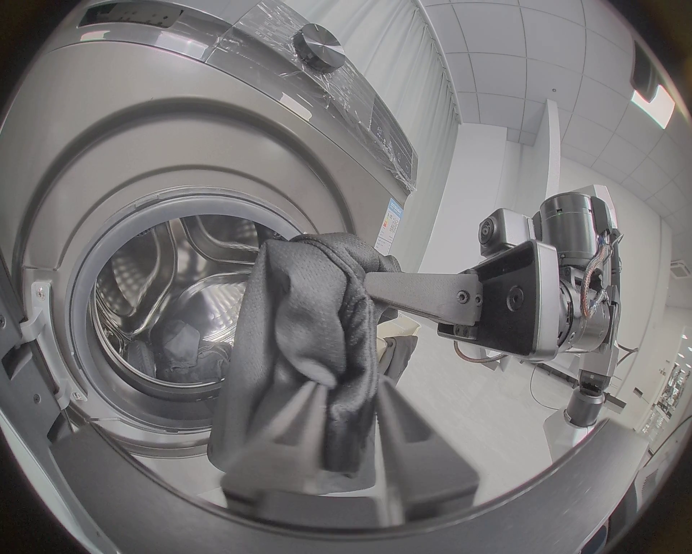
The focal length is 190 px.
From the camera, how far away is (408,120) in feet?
3.676

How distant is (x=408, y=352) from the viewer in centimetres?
61.3

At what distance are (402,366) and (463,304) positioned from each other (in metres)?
0.609

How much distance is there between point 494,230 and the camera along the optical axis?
0.348 feet

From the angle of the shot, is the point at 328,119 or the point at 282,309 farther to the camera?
the point at 328,119

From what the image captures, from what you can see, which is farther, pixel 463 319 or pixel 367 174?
pixel 367 174

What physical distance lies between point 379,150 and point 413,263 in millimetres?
2059

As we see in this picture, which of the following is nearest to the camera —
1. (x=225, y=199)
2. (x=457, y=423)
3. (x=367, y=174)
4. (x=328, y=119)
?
(x=225, y=199)

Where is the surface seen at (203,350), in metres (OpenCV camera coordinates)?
(-0.318, 0.167, 0.339)

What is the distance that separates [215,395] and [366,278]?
13.54 inches

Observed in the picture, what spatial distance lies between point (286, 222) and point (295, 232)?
0.055 feet

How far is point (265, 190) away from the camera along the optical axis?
0.165m

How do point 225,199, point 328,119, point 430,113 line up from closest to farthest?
point 225,199
point 328,119
point 430,113

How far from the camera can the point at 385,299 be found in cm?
10.2

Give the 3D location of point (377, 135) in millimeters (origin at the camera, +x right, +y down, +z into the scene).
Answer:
(44, -194, 221)

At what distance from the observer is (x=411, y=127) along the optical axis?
46.64 inches

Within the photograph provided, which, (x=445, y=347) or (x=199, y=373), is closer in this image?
(x=199, y=373)

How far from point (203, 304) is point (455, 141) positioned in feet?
10.613

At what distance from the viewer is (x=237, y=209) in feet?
0.485

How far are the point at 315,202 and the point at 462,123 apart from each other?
3.349 meters

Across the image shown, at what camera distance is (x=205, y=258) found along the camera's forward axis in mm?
367

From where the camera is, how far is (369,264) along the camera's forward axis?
101 millimetres

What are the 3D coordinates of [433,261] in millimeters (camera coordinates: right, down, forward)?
(1126, -190, 2273)
